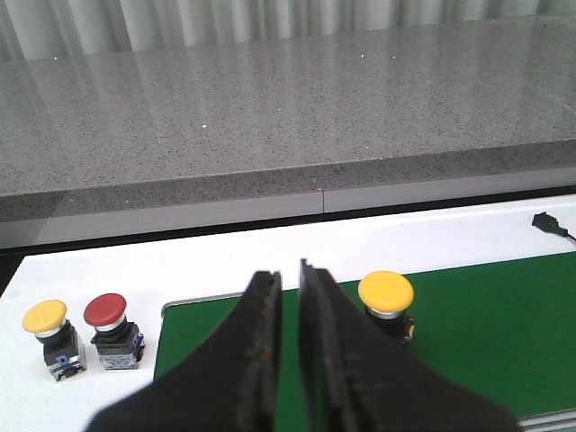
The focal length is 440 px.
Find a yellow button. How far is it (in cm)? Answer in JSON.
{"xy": [384, 292], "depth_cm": 32.8}
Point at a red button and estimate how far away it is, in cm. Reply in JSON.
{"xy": [106, 308], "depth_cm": 41.9}
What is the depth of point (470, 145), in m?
0.581
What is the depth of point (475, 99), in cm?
70.2
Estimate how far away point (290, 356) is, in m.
0.365
